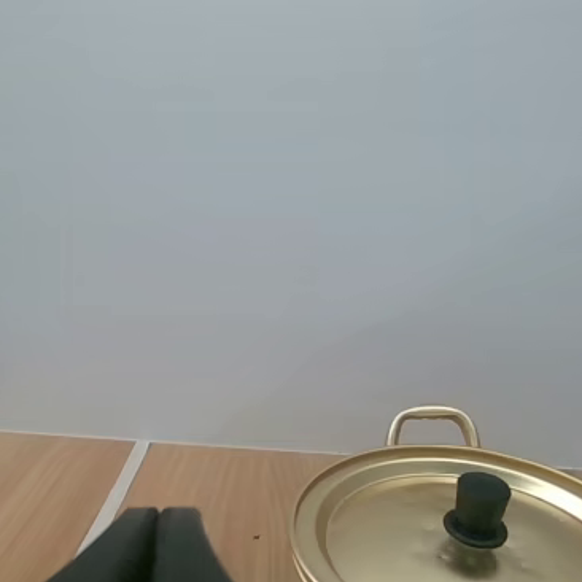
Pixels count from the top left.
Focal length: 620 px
If the lid were dragged vertically to the bottom of the photo, would the bottom-right quarter contain it?
(1) no
(2) yes
Answer:
(2) yes
If the arm reached for the image centre instead of the lid, which way would it need to shift to reach the lid, left or right?
(1) right
(2) left
Answer:
(1) right
